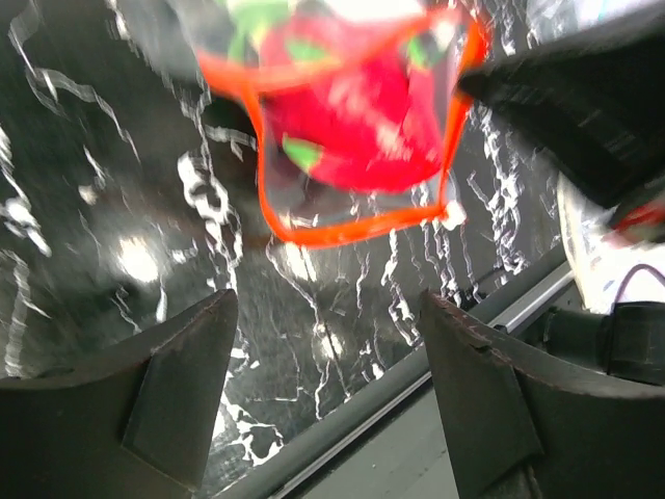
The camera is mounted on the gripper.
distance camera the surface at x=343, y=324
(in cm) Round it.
Roughly 31 cm from the viewpoint.
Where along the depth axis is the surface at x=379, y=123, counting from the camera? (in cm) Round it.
The depth is 22 cm.
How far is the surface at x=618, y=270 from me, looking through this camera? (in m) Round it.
The surface at x=618, y=270 sits about 0.56 m away.
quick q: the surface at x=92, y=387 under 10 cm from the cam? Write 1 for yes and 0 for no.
1
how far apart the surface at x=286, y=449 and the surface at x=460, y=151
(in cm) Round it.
It comes to 31 cm.
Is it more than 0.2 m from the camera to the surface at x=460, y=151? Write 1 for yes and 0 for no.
1
